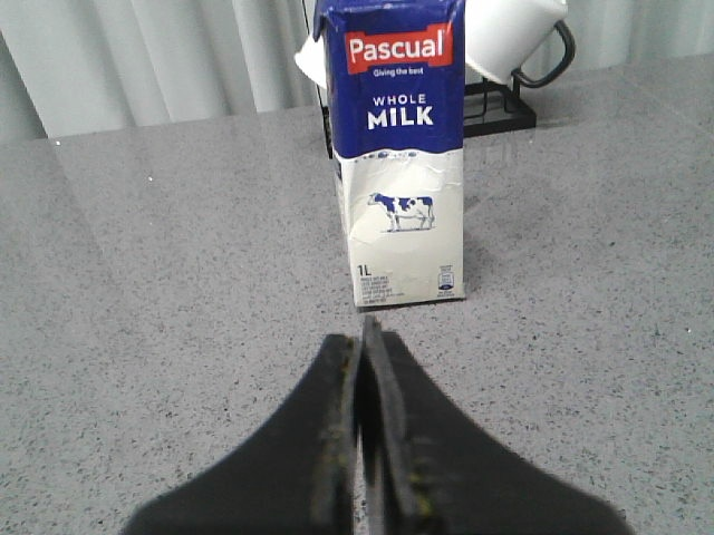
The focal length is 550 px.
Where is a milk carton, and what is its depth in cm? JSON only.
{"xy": [395, 52], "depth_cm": 28.4}
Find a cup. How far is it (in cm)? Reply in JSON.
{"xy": [504, 28], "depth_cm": 50.9}
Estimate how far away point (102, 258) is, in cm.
47.2
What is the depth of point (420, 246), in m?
0.341
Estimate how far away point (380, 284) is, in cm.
35.6
